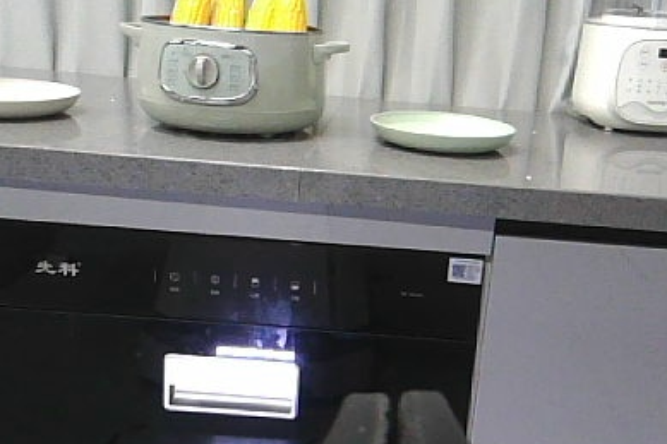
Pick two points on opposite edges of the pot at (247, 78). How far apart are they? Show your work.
Physical size: about 23.4 cm
Edges: (137, 71), (322, 84)
Size in pixels = sqrt((322 - 137)^2 + (84 - 71)^2) = 185 px
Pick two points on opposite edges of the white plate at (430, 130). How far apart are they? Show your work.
Physical size: about 17.8 cm
Edges: (375, 127), (512, 136)
Size in pixels = sqrt((512 - 375)^2 + (136 - 127)^2) = 137 px
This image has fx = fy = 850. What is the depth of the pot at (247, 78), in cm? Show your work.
Distance from the camera = focal length * physical size / size in pixels = 850 * 23.4 / 185 = 107.5 cm
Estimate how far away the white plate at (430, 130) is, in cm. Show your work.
Distance from the camera = focal length * physical size / size in pixels = 850 * 17.8 / 137 = 110.4 cm
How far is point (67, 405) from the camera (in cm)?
105.7
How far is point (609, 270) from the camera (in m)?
0.987
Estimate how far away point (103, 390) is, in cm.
105.1
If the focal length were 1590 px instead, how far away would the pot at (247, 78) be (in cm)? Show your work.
Distance from the camera = focal length * physical size / size in pixels = 1590 * 23.4 / 185 = 201.1 cm
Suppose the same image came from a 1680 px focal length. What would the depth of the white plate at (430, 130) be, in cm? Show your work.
Distance from the camera = focal length * physical size / size in pixels = 1680 * 17.8 / 137 = 218.3 cm
